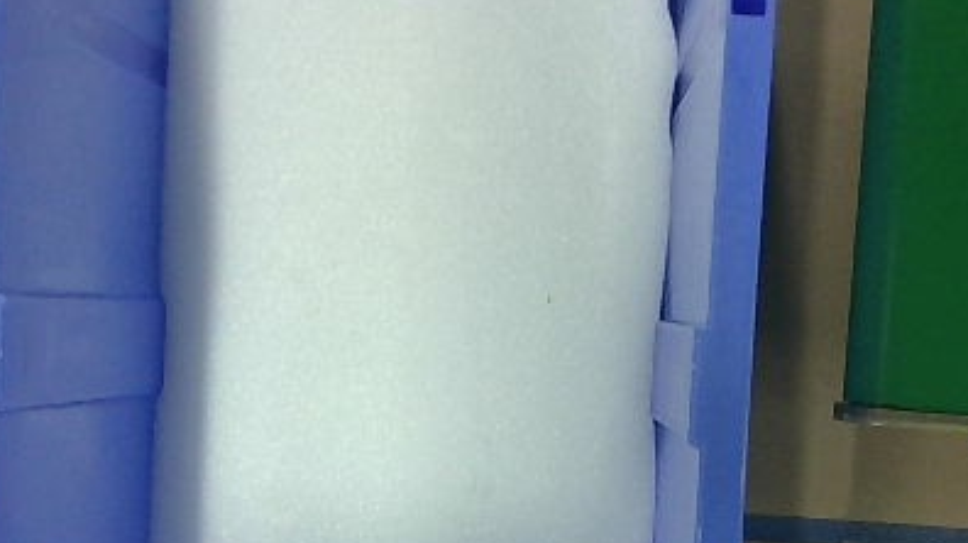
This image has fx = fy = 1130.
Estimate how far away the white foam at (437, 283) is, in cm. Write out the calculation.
True size ≈ 16.4 cm
Edge pixels: (164, 272), (659, 292)
Size in pixels = sqrt((659 - 164)^2 + (292 - 272)^2) = 495 px
Depth = focal length * true size / size in pixels = 1130 * 16.4 / 495 = 37.4 cm
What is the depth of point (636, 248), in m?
0.371
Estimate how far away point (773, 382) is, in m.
0.403
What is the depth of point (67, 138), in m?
0.312
